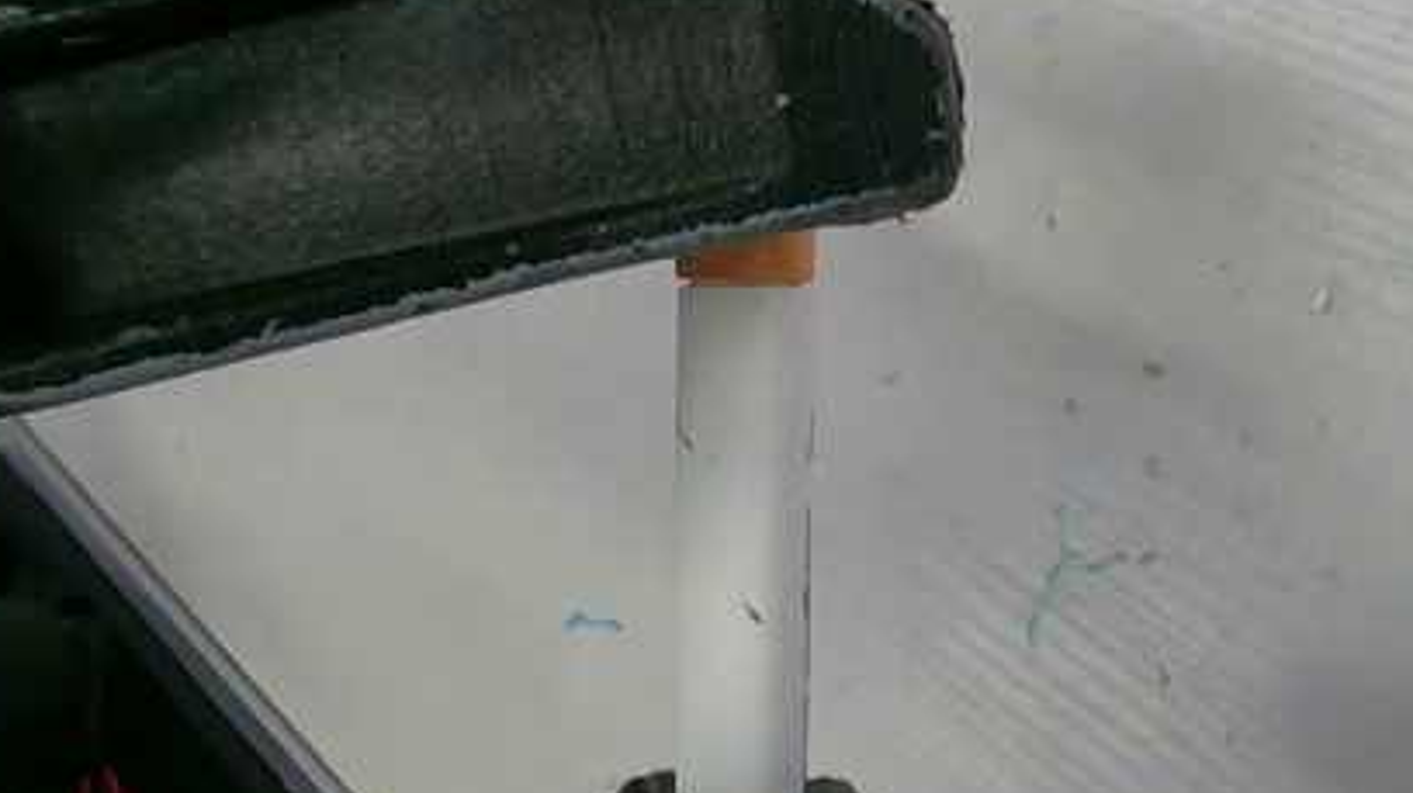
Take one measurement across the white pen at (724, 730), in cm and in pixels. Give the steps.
Real size ~ 1.1 cm
Edges: (681, 730), (805, 732)
Apparent size = sqrt((805 - 681)**2 + (732 - 730)**2) = 124 px
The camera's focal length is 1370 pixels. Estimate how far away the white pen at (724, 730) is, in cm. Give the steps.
Distance from the camera = focal length * real size / apparent size = 1370 * 1.1 / 124 = 12.2 cm
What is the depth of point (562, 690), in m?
0.31
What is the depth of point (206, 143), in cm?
9.6
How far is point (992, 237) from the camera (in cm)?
24.8
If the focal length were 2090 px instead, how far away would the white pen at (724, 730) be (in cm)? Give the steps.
Distance from the camera = focal length * real size / apparent size = 2090 * 1.1 / 124 = 18.5 cm
